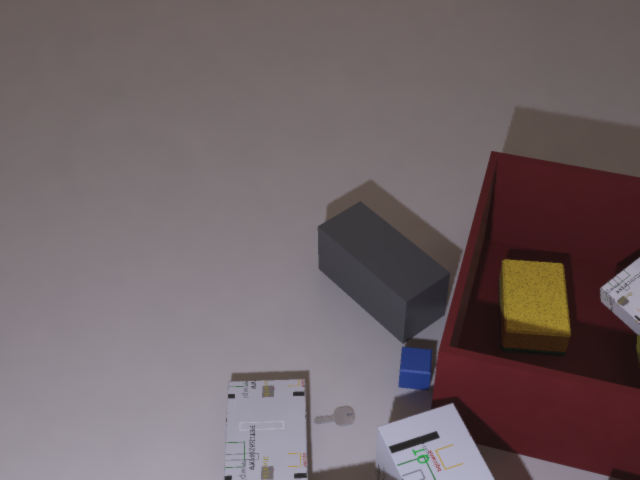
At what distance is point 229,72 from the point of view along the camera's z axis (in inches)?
48.34

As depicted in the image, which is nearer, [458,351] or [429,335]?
[458,351]

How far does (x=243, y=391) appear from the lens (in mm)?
842

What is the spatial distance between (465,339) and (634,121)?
1.374 ft

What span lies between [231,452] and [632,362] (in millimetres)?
391

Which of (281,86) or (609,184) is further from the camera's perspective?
(281,86)

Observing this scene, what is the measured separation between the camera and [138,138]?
1135 millimetres

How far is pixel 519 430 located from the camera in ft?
2.620

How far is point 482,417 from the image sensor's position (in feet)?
2.628

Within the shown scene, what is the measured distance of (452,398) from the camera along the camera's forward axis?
2.607 ft

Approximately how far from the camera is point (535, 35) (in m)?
1.279

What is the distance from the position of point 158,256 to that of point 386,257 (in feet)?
0.838

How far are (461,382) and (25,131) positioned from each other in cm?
66.0

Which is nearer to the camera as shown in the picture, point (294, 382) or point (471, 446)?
point (471, 446)

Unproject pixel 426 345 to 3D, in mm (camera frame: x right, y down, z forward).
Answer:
(104, 103, 909)

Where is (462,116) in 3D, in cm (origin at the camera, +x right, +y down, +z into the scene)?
(17.8, -15.4, 115.7)

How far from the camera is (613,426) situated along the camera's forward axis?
2.483 ft
